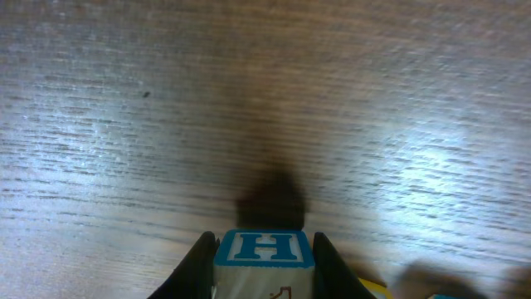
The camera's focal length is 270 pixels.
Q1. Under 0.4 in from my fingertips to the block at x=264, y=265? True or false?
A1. False.

